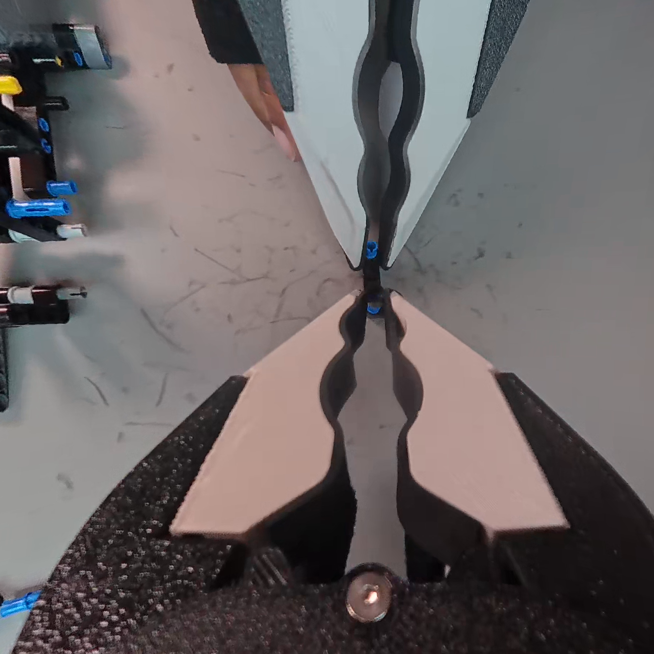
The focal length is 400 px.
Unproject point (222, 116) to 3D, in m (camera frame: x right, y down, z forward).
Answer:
(-0.044, -0.095, 0.193)

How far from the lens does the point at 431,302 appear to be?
6.93 inches

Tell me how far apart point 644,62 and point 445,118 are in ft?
0.498

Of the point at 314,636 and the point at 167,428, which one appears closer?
the point at 314,636

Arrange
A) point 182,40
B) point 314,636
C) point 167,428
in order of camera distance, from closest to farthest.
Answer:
1. point 314,636
2. point 167,428
3. point 182,40

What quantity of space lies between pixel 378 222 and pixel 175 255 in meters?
0.089

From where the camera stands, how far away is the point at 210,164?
190 millimetres

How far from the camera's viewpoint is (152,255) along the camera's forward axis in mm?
184

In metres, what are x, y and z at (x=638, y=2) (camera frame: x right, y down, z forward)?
(0.168, -0.174, 0.196)

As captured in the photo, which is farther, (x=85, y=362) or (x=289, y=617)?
(x=85, y=362)

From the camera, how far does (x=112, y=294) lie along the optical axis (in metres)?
0.182

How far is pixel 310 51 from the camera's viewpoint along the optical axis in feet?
0.397

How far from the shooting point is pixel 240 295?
18.0 cm

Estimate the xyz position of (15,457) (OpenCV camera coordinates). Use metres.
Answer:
(-0.117, 0.051, 0.173)

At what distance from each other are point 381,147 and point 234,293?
0.312ft

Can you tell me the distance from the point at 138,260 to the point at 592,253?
206 mm

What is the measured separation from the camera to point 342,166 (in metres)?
0.140

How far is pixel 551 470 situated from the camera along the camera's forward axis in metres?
0.067

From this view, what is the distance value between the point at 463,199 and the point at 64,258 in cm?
17.4

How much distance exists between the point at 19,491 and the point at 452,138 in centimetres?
20.9

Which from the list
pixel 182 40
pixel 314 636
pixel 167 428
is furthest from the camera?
pixel 182 40

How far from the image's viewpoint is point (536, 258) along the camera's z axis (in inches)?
6.99

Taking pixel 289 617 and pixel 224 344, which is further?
pixel 224 344
